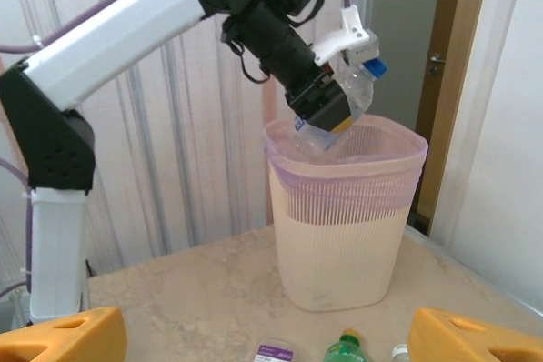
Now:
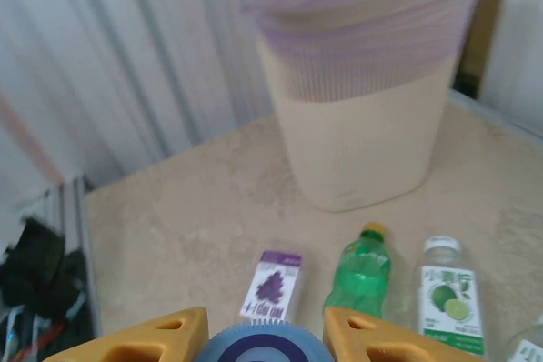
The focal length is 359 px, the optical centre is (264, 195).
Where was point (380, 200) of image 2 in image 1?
[355, 311]
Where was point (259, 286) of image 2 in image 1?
out of view
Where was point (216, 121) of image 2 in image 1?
[214, 227]
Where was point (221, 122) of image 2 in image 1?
[218, 228]
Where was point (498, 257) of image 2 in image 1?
out of view
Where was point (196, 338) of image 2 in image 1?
on the gripper
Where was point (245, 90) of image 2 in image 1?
[242, 204]
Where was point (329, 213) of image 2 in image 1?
[313, 318]
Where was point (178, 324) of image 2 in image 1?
on the gripper
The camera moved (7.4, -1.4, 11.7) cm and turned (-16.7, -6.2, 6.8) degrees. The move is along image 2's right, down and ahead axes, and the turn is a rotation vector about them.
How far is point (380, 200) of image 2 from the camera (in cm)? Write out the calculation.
In image 1: (355, 311)
Lens distortion: small
With the camera's turn undone = (355, 311) rotated by (16.7, 6.2, -6.8) degrees = (400, 191)
Parallax in x = 400 − 380 = 20 px
Pixels from centre = 400 − 264 = 136 px
Depth = (focal length × move right − pixels from centre × move ahead) ÷ parallax = (359 × 7.4 − 136 × 11.7) ÷ 20 = (2656.6 − 1591.2) ÷ 20 = 1065.4 ÷ 20 = 53.3 cm
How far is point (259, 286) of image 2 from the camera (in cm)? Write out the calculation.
In image 1: out of view, so can't triangulate
Estimated depth ≈ 43.2 cm
